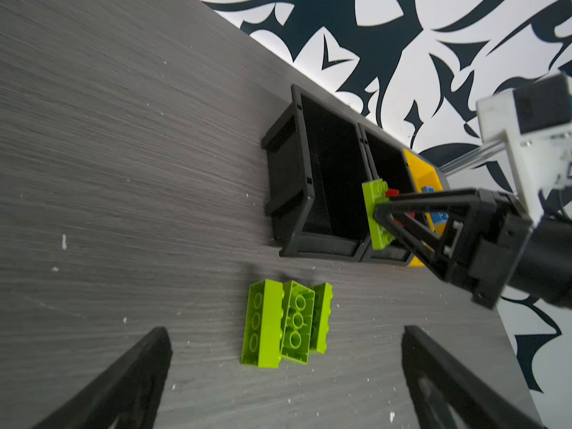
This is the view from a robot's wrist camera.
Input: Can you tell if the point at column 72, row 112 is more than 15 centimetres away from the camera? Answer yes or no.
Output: yes
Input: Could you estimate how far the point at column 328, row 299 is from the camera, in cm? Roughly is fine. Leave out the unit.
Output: 25
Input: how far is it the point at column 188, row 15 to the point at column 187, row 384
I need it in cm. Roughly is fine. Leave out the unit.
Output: 42
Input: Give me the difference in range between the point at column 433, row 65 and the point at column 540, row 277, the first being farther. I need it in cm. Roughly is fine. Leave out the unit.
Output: 38
